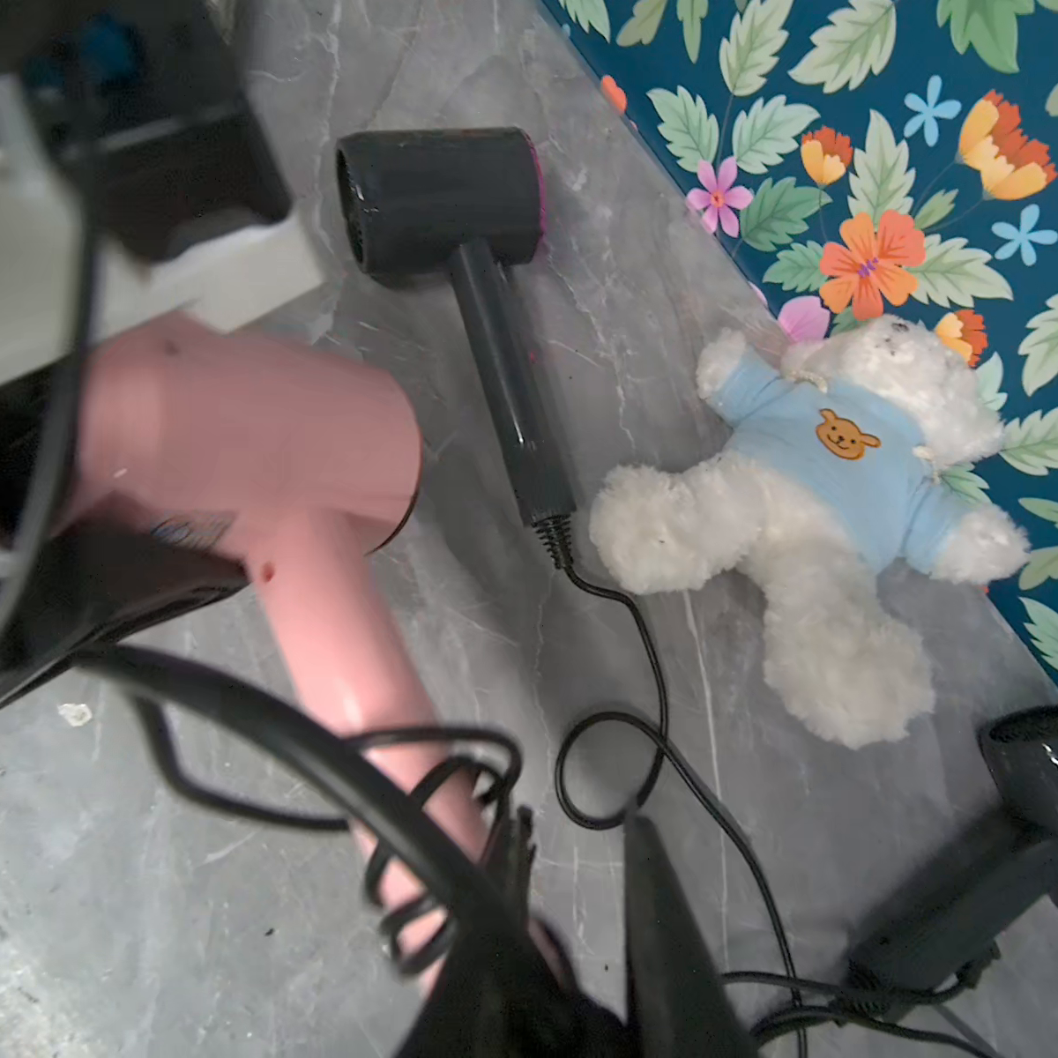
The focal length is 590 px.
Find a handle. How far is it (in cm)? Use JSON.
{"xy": [474, 270], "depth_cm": 36.3}
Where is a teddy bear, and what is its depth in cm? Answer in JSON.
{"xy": [822, 497], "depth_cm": 34.8}
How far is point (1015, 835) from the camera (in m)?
0.408
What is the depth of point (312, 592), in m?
0.185
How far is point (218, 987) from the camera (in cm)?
26.2
